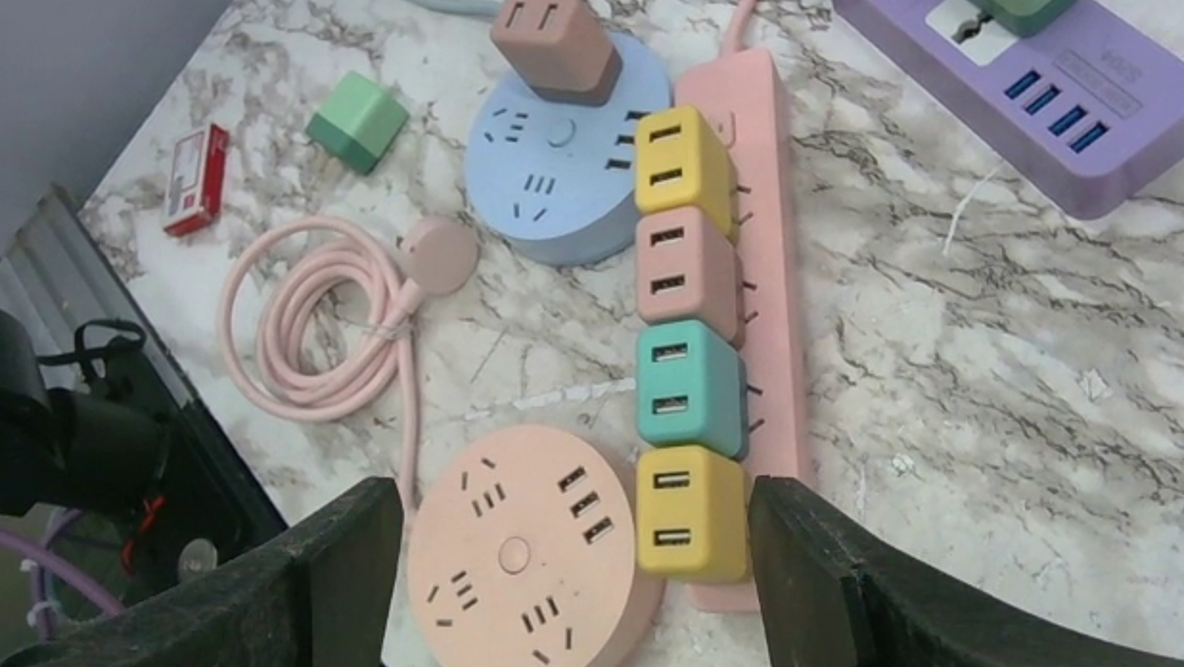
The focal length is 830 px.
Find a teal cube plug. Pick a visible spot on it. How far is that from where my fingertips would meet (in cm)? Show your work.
Where the fingertips would meet: pixel (577, 493), depth ≈ 14.9 cm
Teal cube plug: pixel (357, 121), depth ≈ 45.5 cm
Ahead = object depth - fingertip depth = 45.5 - 14.9 = 30.6 cm
Right of the fingertips ≈ -13.5 cm
Down from the fingertips ≈ -16.6 cm
Straight-line distance = sqrt(ahead^2 + right^2 + down^2) = sqrt(30.6^2 + (-13.5)^2 + (-16.6)^2) = 37.3 cm
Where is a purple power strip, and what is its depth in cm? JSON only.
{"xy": [1079, 98], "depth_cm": 27.9}
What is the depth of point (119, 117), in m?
0.636
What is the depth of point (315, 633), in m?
0.102
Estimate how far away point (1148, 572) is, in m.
0.260
